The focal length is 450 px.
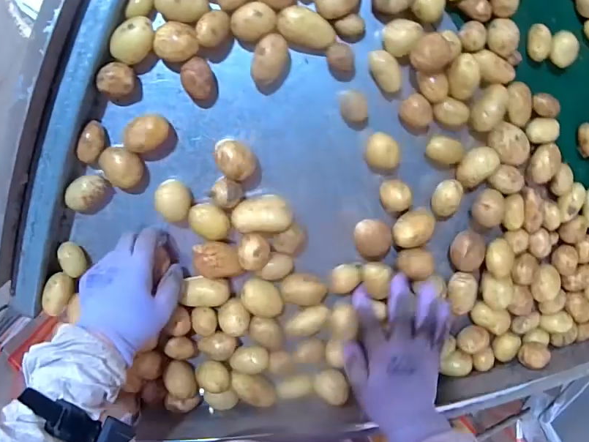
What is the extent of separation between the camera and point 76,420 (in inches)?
13.21

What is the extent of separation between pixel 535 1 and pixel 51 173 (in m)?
0.619

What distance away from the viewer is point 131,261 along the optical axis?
431mm

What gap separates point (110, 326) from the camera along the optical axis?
1.315ft

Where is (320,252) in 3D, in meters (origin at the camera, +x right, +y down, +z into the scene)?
(0.031, 0.037, 0.527)

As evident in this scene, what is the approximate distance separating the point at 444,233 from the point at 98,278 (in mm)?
393

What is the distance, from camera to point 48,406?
1.080 feet

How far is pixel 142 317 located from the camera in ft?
1.361

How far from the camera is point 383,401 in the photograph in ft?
1.486

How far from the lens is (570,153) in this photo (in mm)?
495

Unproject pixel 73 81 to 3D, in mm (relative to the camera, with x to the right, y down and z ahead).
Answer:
(-225, -140, 402)

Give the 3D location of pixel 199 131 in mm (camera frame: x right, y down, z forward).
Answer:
(-102, -96, 471)

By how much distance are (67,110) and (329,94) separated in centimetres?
27.7

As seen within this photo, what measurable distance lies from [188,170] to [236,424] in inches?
11.83

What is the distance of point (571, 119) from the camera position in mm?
488

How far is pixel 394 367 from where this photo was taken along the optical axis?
0.462 m

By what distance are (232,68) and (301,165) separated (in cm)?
12.8

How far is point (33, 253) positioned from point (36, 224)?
3.6cm
